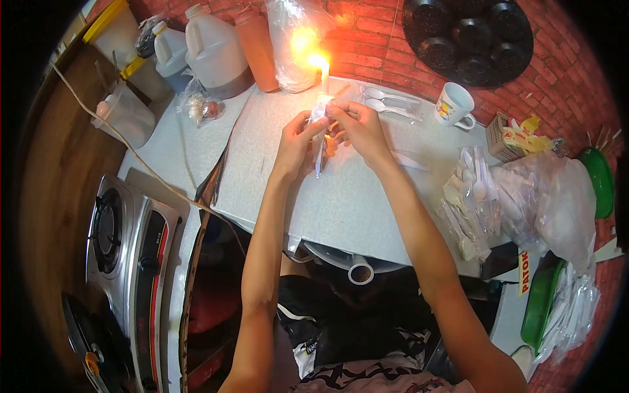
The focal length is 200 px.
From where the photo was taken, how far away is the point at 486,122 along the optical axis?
16.50 inches

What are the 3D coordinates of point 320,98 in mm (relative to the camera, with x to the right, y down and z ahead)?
(-6, -193, 344)

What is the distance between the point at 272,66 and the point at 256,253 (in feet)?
1.391

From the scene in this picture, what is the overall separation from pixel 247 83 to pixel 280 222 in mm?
399

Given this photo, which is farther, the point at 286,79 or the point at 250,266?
the point at 286,79

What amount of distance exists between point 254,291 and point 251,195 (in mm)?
197

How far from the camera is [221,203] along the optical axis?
0.407 meters

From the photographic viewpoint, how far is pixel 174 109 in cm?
41.9

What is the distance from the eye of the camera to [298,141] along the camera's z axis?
0.311 meters

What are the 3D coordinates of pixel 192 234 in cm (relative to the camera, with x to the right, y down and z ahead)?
(-30.0, 7.7, 38.5)

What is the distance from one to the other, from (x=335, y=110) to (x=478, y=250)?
409mm

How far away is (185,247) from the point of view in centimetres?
37.7

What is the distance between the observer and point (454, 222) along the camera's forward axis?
372 mm

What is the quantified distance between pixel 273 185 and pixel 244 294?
20.8cm

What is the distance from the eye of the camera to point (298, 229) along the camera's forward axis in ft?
1.282

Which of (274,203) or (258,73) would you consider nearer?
(274,203)

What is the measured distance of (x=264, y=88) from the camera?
45.7 cm

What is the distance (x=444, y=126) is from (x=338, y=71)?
1.064 ft

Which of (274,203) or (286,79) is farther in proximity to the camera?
(286,79)

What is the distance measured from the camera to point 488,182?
34.2 cm

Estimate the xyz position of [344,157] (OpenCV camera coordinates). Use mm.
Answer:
(46, -92, 421)
